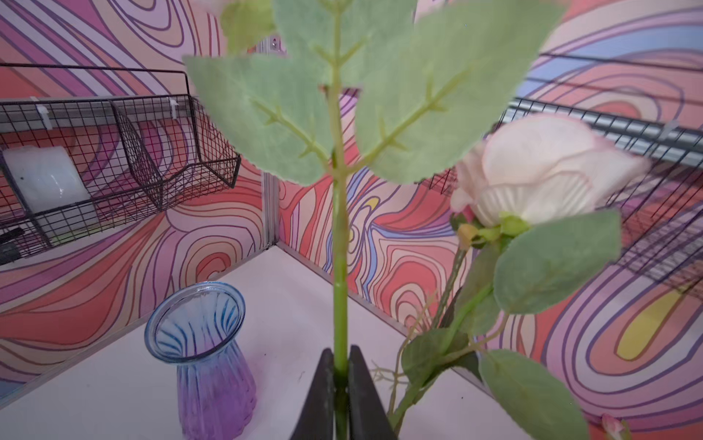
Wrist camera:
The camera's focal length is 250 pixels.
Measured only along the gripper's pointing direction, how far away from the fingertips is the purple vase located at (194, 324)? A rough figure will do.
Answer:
15 cm
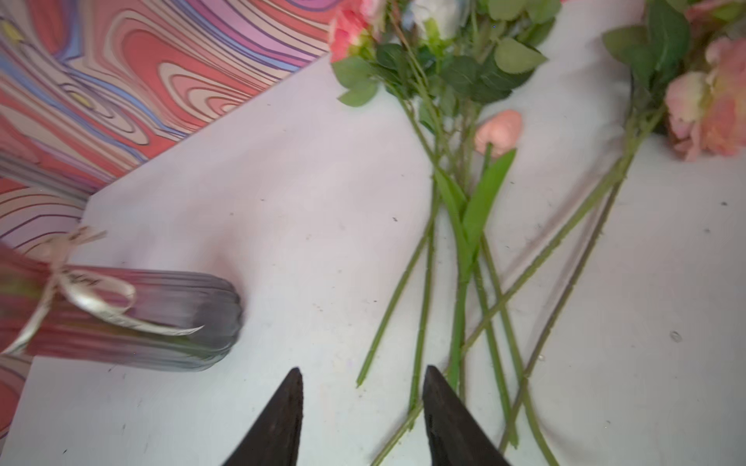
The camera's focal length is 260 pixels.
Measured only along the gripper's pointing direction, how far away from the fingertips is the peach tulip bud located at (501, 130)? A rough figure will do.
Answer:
18 cm
